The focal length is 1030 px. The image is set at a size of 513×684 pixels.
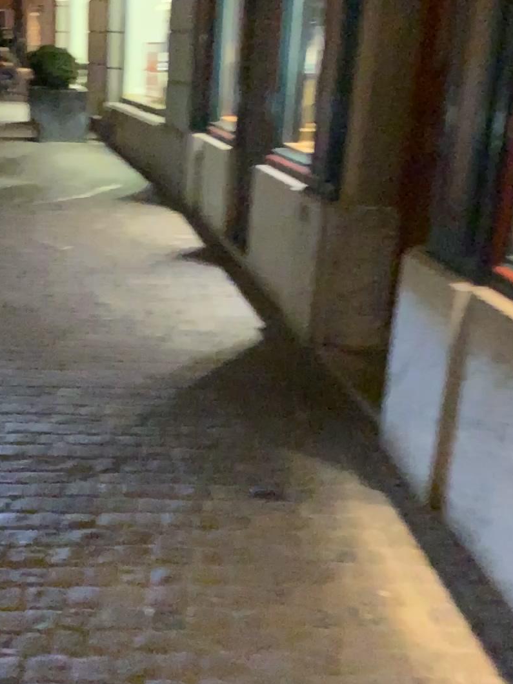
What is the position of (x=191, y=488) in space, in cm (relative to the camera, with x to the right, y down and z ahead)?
(-21, 47, 325)

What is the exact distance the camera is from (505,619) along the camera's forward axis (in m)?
2.62

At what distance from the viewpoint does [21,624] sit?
2.44m

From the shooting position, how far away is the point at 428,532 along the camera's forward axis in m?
3.10

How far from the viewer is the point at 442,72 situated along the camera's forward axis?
14.5 feet

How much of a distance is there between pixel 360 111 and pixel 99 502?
2276mm

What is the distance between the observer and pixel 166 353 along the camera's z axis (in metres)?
4.55

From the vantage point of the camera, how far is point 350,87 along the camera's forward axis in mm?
4605

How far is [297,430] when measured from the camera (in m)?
3.80

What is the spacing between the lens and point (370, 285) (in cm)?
465

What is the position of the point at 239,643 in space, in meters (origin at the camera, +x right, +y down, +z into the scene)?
(-0.04, 0.72, 2.42)

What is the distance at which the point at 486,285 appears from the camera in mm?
3035

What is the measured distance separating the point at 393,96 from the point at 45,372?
75.2 inches

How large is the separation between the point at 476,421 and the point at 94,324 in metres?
2.38

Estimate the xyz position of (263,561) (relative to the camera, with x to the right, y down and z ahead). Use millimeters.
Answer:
(20, 612, 2832)
